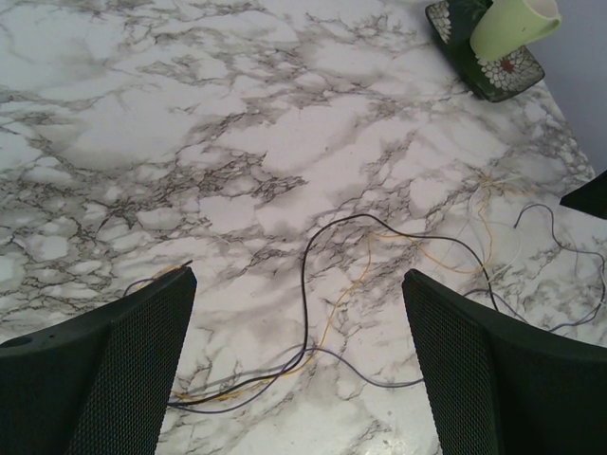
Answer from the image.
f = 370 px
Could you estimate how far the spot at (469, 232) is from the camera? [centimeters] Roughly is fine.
about 49 cm
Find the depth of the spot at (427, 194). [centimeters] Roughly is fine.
about 49 cm
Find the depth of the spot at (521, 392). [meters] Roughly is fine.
about 0.07 m
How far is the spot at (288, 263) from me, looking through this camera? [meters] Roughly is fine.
about 0.38 m
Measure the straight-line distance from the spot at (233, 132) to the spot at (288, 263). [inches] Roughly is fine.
about 6 in
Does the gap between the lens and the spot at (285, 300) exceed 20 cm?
yes
